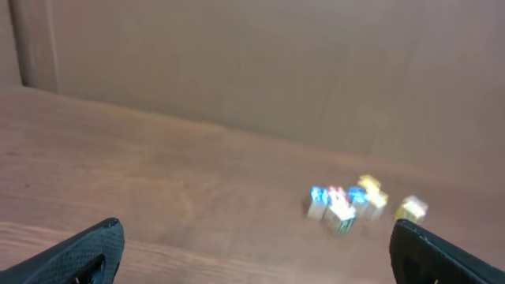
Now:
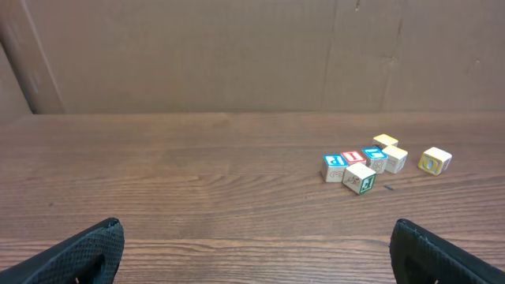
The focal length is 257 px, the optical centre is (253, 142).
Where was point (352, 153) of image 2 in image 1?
[336, 193]
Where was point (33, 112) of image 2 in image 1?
[24, 84]
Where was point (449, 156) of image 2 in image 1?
[423, 213]
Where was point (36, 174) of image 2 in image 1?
[17, 150]
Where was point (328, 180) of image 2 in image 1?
[309, 215]
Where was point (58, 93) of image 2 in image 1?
[57, 71]
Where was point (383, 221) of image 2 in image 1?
[355, 265]
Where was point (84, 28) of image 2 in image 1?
[101, 16]
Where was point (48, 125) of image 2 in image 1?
[39, 100]
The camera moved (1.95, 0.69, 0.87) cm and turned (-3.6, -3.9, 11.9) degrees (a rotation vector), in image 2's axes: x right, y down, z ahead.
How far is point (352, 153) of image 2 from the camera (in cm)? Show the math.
Same point in image 1: (336, 193)
Lens distortion: small
Without the rotation = (336, 193) rotated by (3.6, 3.9, -11.9) degrees = (362, 157)
Parallax in x = 362 - 352 = 10 px
Pixels from centre = 362 - 253 = 109 px
Depth = (focal length * move right - pixels from centre * move ahead) / parallax = (257 * 1.95 - 109 * 0.87) / 10 = (501.15 - 94.83) / 10 = 406.32 / 10 = 40.6 cm
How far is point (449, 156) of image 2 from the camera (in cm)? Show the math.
Same point in image 1: (423, 213)
Lens distortion: small
Without the rotation = (423, 213) rotated by (3.6, 3.9, -11.9) degrees = (457, 160)
Parallax in x = 457 - 449 = 8 px, too small to triangulate
Depth by eye ≈ 39.3 cm
